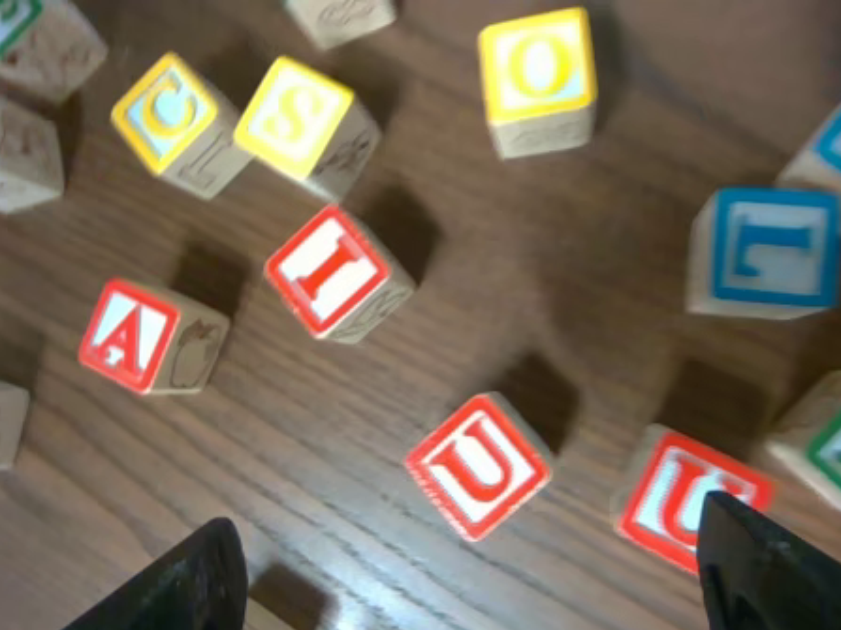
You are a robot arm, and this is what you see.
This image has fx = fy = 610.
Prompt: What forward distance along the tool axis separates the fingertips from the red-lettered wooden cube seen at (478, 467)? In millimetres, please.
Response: 65

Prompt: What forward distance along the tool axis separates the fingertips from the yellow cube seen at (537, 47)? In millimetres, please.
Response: 119

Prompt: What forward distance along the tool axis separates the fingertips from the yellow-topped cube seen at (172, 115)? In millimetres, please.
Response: 133

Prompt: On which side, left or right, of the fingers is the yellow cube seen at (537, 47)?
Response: right

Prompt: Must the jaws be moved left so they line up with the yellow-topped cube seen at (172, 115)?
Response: Yes.

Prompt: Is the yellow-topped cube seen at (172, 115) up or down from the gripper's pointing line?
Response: up

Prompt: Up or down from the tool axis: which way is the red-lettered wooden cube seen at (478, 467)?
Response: down

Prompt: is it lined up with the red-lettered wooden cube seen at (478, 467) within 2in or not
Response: Yes.

